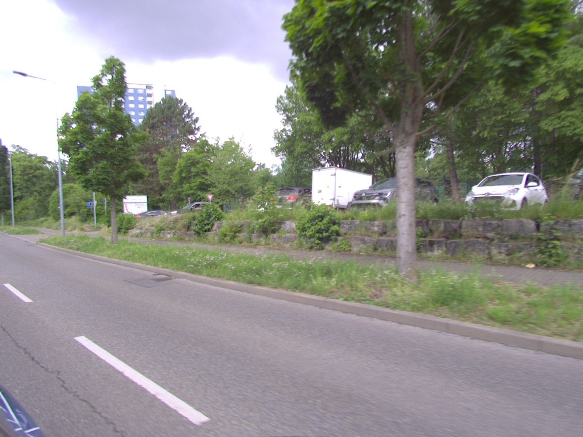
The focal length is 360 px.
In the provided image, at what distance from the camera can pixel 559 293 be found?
545 centimetres

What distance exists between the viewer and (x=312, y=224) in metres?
12.6

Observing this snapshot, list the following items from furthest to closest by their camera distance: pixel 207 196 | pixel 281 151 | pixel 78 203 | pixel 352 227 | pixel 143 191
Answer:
pixel 143 191 → pixel 207 196 → pixel 78 203 → pixel 281 151 → pixel 352 227

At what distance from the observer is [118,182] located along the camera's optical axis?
15.9 m

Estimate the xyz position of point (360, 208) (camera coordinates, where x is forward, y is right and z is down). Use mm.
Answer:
(12866, 2437, -340)

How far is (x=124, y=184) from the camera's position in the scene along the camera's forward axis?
17459 millimetres

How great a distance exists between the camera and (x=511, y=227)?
28.7 feet

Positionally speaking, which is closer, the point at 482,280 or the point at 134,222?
the point at 482,280

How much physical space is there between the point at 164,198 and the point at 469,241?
50.0 meters

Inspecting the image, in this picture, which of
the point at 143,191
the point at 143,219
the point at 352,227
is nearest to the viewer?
the point at 352,227

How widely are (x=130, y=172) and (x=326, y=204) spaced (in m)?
9.07

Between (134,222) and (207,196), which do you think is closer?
(134,222)

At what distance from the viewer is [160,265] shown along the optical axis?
11005 mm

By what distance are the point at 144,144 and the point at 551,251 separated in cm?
1599

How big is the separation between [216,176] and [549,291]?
40466mm

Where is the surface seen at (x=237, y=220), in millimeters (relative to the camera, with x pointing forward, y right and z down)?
(17313, -2595, 98)

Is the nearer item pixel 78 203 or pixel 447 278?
pixel 447 278

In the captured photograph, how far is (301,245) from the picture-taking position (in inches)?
515

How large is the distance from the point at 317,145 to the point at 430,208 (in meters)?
21.0

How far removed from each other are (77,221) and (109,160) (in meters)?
32.8

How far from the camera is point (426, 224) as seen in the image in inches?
406

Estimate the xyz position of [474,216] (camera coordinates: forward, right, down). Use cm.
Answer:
(982, 495, -4)

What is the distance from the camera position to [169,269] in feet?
34.4
